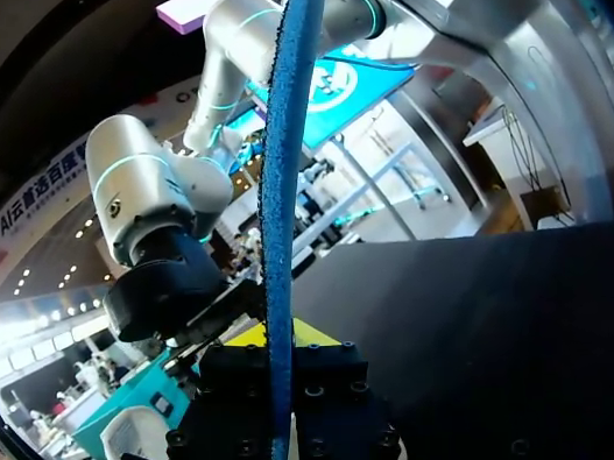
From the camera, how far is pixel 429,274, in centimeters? 34.1 cm
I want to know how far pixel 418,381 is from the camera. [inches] 7.4 in
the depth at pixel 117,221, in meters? 0.166 m
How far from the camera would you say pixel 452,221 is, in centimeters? 192.8 cm
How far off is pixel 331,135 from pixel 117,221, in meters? 1.434 m
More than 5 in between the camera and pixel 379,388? yep
